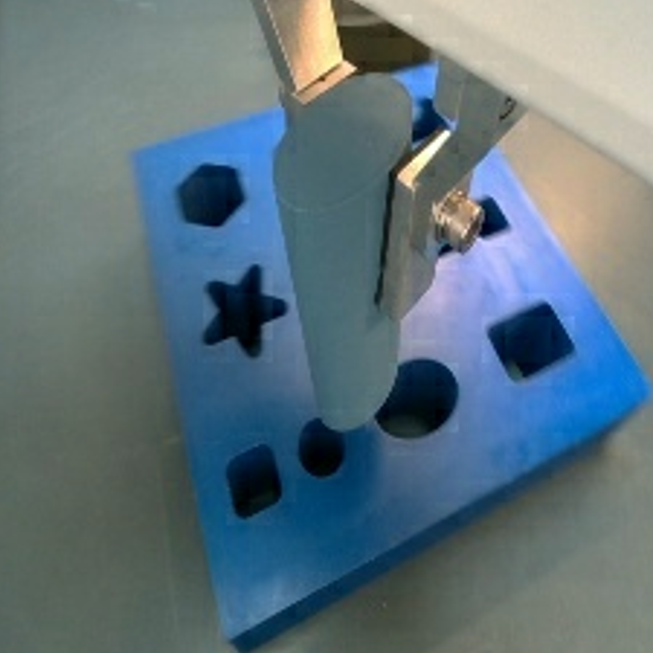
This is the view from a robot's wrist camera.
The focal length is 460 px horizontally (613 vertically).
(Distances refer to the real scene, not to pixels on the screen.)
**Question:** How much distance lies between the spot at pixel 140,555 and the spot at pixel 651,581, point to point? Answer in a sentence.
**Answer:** The 3D distance between the spot at pixel 140,555 and the spot at pixel 651,581 comes to 10.8 inches.

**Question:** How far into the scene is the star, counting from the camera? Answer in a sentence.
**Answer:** Seen from the camera, the star lies at a depth of 10.3 inches.

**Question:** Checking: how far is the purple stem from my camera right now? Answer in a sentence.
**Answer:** The camera can't see the purple stem from here.

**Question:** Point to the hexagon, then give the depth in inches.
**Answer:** 210,190, 11.8 inches

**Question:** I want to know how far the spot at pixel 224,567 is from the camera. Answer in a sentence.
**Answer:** The photo places the spot at pixel 224,567 at a depth of 7.4 inches.

